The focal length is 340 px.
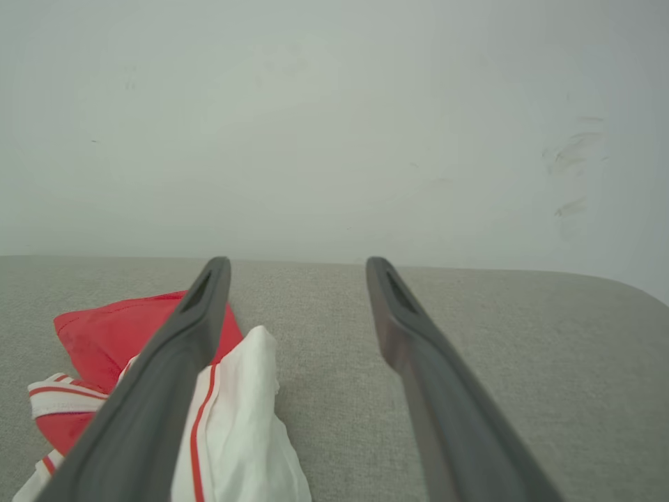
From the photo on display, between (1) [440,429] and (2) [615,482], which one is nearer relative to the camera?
(1) [440,429]

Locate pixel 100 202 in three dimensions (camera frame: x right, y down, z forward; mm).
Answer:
(-498, -104, 667)

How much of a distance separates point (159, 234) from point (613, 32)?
0.84 m

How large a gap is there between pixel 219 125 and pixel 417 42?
34.6 cm

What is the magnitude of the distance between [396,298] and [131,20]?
0.69 metres

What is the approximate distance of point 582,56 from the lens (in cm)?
51.3

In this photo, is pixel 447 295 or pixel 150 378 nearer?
pixel 150 378

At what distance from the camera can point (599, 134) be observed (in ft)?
1.83

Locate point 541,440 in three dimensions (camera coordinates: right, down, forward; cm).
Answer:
(13.8, 12.7, 23.9)

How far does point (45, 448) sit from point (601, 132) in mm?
773

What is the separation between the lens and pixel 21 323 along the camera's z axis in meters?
0.33

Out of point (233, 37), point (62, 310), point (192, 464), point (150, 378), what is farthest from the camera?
point (233, 37)

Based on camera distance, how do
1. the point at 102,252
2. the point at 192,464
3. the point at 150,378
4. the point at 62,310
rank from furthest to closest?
the point at 102,252, the point at 62,310, the point at 192,464, the point at 150,378

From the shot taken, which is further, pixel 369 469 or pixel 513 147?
pixel 513 147

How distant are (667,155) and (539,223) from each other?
0.675ft

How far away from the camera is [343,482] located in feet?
0.68

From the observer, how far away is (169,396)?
6.4 cm

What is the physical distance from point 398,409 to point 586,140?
0.55 meters

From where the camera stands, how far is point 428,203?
625mm

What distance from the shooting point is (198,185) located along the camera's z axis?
636mm

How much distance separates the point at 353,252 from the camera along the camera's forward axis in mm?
675

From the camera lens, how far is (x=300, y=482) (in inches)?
7.65

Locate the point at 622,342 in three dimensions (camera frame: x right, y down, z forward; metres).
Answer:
(0.264, 0.084, 0.332)
